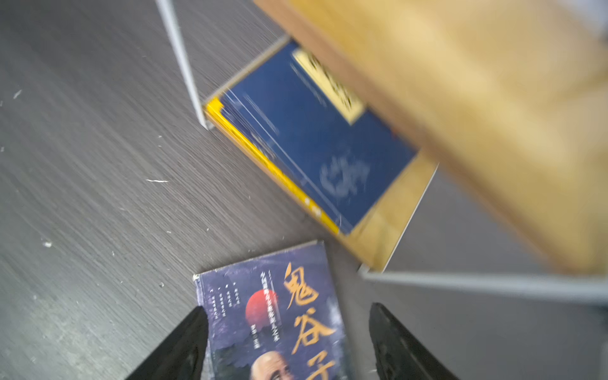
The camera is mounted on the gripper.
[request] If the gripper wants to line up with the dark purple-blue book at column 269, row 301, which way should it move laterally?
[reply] left
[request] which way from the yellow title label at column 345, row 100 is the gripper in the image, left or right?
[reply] left
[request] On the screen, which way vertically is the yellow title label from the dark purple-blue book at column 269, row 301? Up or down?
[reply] up
